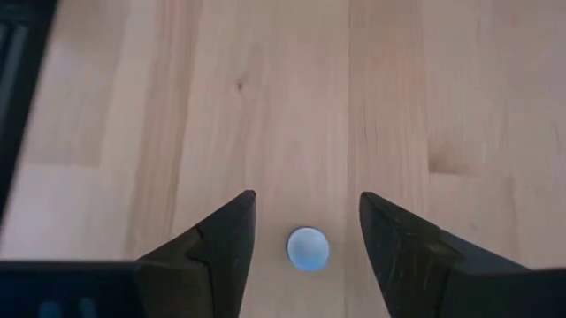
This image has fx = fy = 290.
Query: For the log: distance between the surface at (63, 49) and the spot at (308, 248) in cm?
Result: 18.4
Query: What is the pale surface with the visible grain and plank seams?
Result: A wooden tabletop or floor
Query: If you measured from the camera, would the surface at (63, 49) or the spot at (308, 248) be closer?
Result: spot at (308, 248)
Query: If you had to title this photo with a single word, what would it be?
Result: Reaching
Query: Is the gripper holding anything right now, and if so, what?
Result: No, it isn't holding anything
